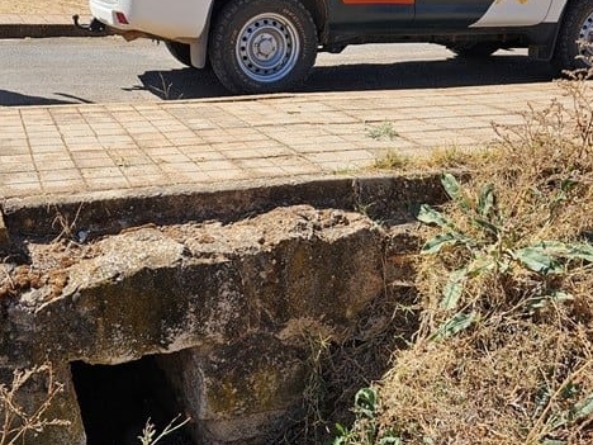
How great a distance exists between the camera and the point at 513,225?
137 inches

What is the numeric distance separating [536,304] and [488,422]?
51 cm

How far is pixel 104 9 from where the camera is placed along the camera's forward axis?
6401 mm

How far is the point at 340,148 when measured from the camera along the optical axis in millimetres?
4111

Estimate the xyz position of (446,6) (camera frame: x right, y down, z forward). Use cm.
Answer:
(122, -176, 688)

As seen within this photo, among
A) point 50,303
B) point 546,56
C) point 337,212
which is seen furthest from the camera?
point 546,56

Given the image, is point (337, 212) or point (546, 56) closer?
point (337, 212)

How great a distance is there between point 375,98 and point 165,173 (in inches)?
87.1

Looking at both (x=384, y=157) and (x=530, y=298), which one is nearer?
(x=530, y=298)

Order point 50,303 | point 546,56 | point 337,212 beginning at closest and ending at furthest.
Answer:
point 50,303 → point 337,212 → point 546,56

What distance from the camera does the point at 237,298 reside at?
3241 millimetres

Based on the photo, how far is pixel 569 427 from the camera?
302 centimetres

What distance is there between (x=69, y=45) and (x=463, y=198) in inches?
284

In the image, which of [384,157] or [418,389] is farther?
[384,157]

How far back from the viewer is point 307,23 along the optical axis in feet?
20.9

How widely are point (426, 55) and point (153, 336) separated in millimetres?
6679

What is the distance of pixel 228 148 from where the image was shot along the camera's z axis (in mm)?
4088

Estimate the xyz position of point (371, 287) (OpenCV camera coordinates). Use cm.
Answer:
(31, 27, 353)

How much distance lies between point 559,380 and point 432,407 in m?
0.47

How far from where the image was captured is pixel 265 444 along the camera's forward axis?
353 cm

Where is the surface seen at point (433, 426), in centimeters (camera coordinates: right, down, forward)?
(51, 76, 312)

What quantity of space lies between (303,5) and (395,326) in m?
3.63

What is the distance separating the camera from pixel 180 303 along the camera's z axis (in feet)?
10.3
